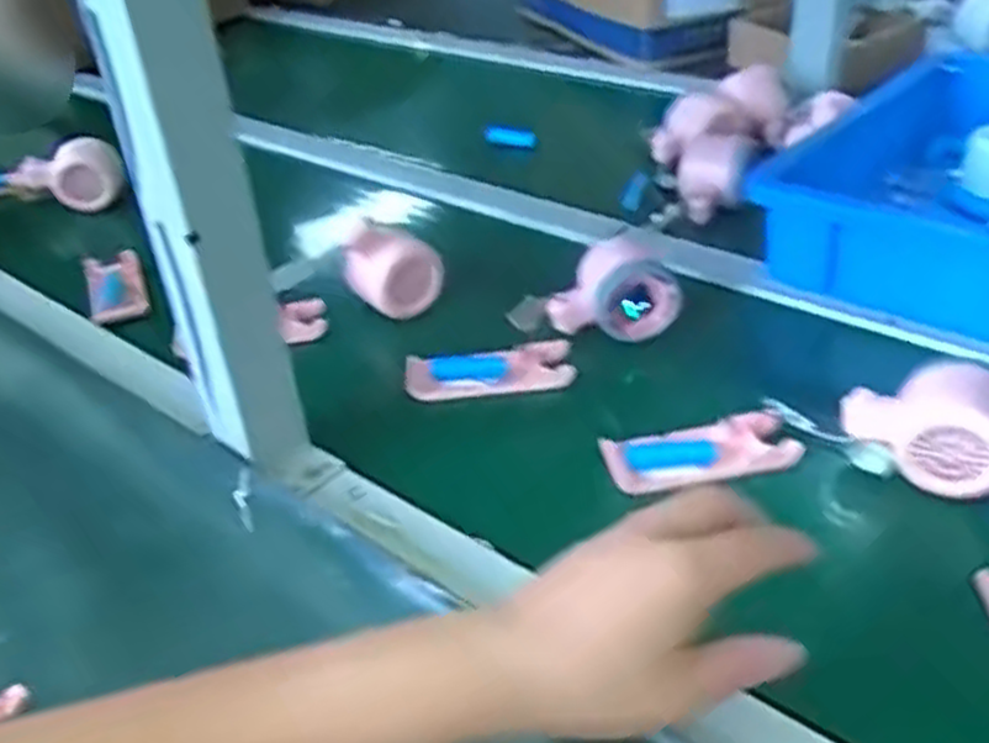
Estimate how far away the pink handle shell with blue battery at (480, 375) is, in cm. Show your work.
Endpoints: (404, 384), (574, 366)
Physical size ≈ 11.4 cm
Apparent size = √((574 - 404)² + (384 - 366)²) = 171 px
Focal length ≈ 950 px
Depth = focal length × physical size / apparent size = 950 × 11.4 / 171 = 63.3 cm
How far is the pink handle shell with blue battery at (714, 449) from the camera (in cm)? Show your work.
Endpoints: (610, 475), (801, 442)
Physical size ≈ 10.9 cm
Apparent size = √((801 - 610)² + (475 - 442)²) = 194 px
Depth = focal length × physical size / apparent size = 950 × 10.9 / 194 = 53.4 cm
